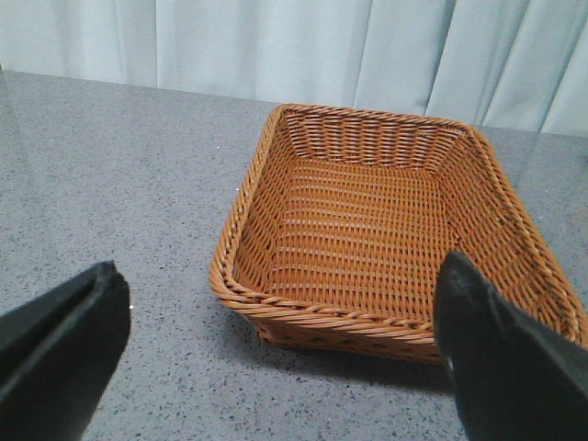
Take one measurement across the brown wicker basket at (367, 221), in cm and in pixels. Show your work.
True span ≈ 24.0 cm
Opposite edges: (228, 217), (550, 253)
Span in the image = √((550 - 228)² + (253 - 217)²) = 324 px
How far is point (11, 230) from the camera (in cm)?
40.5
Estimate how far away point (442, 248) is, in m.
0.418
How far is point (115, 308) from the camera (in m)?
0.091
